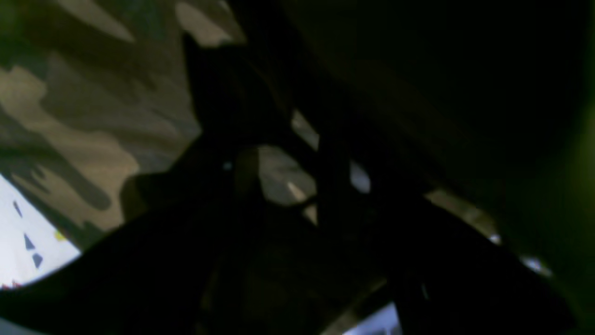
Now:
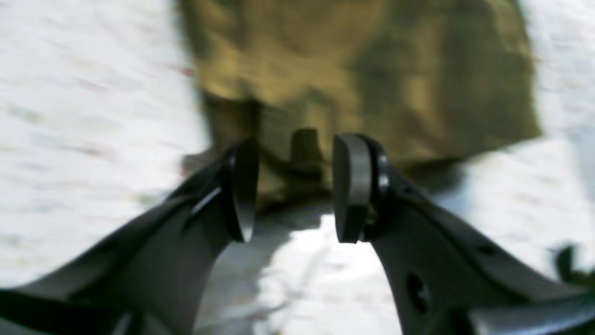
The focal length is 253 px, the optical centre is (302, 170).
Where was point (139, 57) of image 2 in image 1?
out of view
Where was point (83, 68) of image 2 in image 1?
out of view
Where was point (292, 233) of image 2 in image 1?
out of view
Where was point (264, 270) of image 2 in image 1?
out of view
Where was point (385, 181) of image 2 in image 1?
moved
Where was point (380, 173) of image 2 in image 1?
moved
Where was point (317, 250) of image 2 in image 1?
out of view
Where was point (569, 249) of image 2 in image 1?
out of view
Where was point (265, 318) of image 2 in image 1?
out of view
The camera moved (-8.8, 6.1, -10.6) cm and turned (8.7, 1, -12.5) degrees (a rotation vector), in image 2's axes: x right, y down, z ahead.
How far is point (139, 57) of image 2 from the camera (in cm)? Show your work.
In image 1: out of view, so can't triangulate
Depth ≈ 21.0 cm
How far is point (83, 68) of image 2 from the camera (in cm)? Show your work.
In image 1: out of view, so can't triangulate
Depth ≈ 21.0 cm
